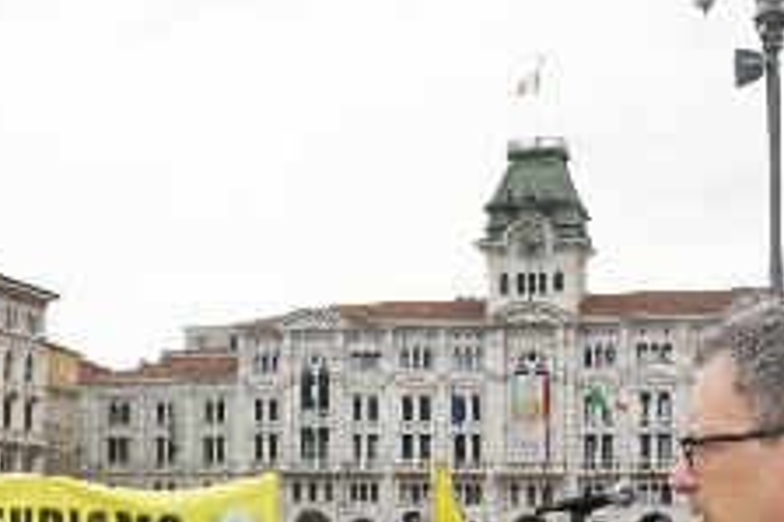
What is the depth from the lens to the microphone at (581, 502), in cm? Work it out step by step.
Opposite edges: (538, 515), (636, 489)
Physical size across the view ≈ 21.4 cm
Size in pixels = √((636 − 538)² + (515 − 489)²) = 101 px
Focal length ≈ 1600 px
Distance = focal length × physical size / size in pixels = 1600 × 21.4 / 101 = 339.0 cm
